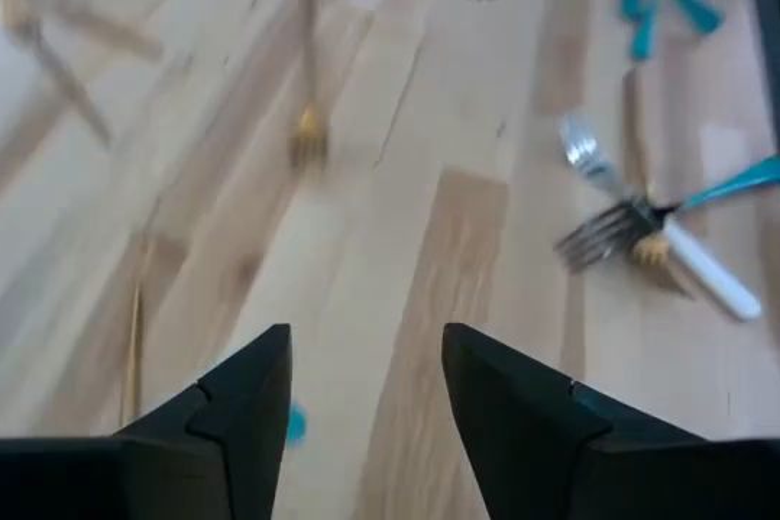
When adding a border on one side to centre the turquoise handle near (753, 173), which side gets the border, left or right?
right
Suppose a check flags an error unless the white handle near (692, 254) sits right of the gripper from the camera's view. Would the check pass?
yes
